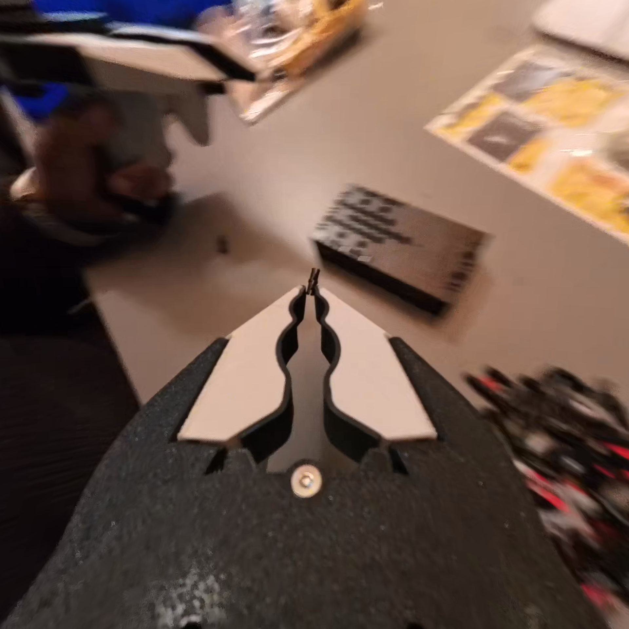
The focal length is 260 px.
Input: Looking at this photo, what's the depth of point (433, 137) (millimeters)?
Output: Approximately 233 mm.
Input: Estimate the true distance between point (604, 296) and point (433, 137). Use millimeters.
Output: I'd say 178 mm.
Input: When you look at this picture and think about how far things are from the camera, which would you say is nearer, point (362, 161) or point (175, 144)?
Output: Point (362, 161), by the look of it.
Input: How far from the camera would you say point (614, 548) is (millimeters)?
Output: I'd say 124 mm.
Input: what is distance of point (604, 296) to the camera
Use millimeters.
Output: Depth: 167 mm.
